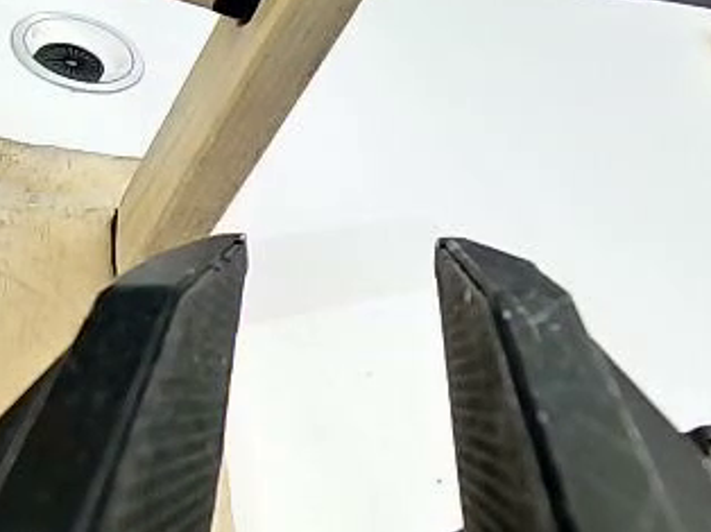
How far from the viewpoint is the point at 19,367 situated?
7.72 inches

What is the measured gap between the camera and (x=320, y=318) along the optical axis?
0.843 feet

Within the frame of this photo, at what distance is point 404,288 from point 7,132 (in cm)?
16.1

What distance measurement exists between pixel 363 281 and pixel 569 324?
0.681 ft

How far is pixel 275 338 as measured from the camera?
0.242 meters

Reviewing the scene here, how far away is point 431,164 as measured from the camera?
34.9 centimetres

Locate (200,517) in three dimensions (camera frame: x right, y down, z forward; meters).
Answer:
(-0.017, 0.028, 0.079)

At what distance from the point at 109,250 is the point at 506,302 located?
0.615 ft

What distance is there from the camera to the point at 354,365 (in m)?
0.251

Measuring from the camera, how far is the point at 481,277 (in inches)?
3.18

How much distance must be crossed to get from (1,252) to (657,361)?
29.1cm

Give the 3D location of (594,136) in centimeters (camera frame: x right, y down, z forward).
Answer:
(16.0, -8.7, 45.4)

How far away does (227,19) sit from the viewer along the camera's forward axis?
174 mm

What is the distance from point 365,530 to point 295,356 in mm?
61

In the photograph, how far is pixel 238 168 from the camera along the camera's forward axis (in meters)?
0.185

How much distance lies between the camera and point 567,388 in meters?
0.064

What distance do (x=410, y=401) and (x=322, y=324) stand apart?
4.3 cm

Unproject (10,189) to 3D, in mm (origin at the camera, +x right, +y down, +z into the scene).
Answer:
(-115, -26, 228)
